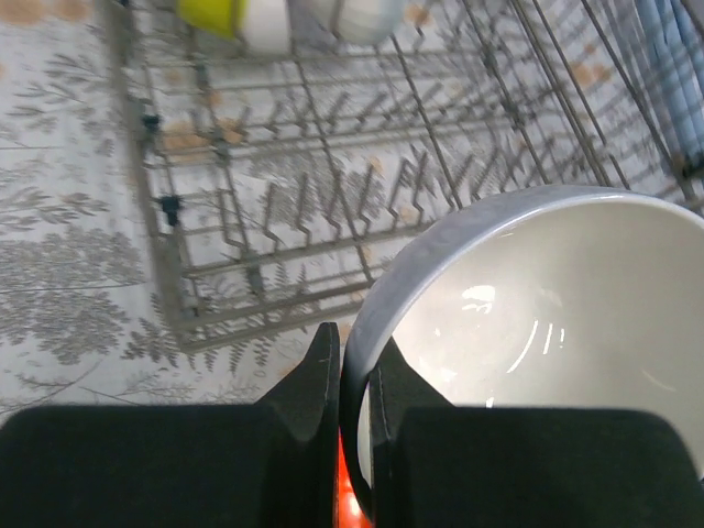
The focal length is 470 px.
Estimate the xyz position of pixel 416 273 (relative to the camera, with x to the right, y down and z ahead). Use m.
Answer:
(0.015, 0.002, 0.108)

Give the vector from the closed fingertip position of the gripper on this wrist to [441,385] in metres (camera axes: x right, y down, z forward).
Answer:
(0.029, 0.023, 0.017)

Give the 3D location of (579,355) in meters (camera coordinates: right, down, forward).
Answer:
(0.083, 0.033, 0.168)

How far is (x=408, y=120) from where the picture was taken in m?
0.500

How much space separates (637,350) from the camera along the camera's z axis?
15.7cm

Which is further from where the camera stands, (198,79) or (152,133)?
(198,79)

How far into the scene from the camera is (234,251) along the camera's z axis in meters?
0.405

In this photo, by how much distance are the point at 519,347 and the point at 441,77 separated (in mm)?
436

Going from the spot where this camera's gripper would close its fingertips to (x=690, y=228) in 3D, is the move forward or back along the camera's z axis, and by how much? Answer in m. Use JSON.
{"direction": "back", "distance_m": 0.030}

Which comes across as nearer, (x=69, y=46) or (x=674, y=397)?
(x=674, y=397)

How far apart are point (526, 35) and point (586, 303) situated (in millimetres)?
550

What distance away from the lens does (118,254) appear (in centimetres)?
37.7

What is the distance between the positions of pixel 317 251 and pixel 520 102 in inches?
12.67

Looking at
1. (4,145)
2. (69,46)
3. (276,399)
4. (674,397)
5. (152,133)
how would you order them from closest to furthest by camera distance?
(276,399)
(674,397)
(152,133)
(4,145)
(69,46)

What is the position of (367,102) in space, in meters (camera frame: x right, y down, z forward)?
(0.017, -0.168, 0.493)

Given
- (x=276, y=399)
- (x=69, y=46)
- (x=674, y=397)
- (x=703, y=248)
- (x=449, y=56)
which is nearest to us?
(x=276, y=399)

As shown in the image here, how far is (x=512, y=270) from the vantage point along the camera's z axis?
0.160 meters

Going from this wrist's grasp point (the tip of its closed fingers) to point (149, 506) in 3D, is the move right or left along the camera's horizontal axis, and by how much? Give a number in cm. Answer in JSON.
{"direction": "left", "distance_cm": 1.6}

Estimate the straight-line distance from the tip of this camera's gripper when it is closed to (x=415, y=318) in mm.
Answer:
21

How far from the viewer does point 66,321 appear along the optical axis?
35.3 cm

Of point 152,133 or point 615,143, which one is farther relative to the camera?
point 615,143

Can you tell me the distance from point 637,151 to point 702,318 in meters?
0.542

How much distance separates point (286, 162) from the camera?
1.460ft

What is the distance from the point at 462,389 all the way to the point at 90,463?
0.498 feet

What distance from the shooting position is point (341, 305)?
41.4 cm

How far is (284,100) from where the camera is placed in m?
0.465

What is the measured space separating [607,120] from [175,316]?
55.9 centimetres
